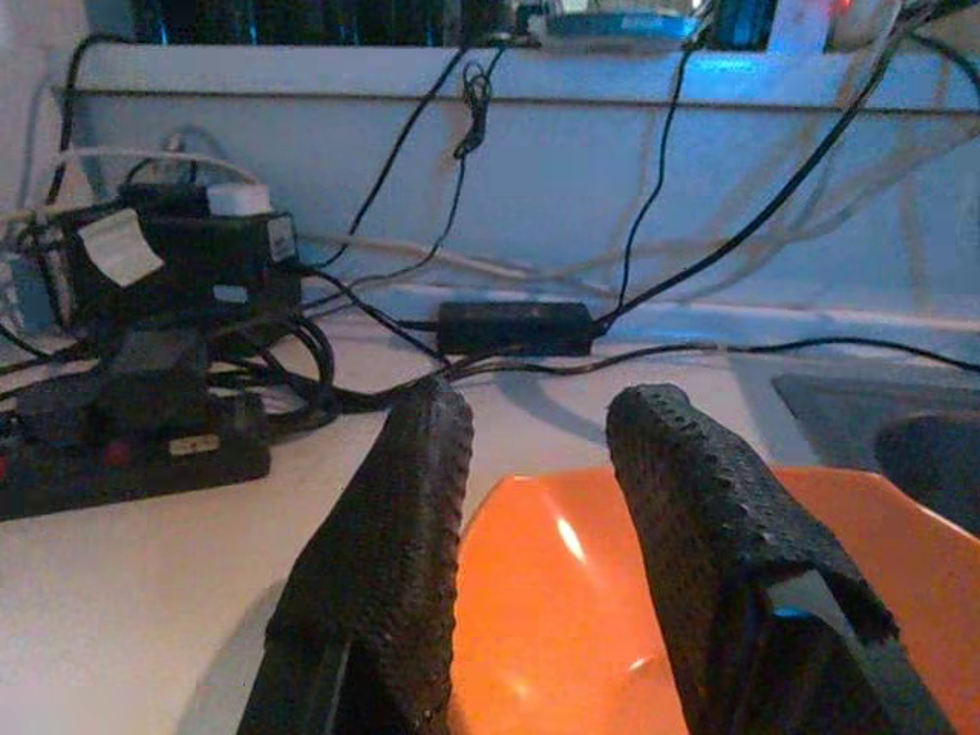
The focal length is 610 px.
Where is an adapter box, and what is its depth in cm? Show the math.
Location: (512, 325)
Edges: (435, 328), (605, 328)
Size in the image = 605 - 435 = 170 px
Actual size ≈ 14.3 cm
Depth = focal length × actual size / size in the image = 610 × 14.3 / 170 = 51.3 cm
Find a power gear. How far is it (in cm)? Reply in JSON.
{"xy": [114, 244], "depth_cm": 44.7}
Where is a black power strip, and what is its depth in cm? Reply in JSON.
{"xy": [130, 438], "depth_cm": 33.1}
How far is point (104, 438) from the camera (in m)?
0.329
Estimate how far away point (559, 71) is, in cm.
47.2
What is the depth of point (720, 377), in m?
0.490
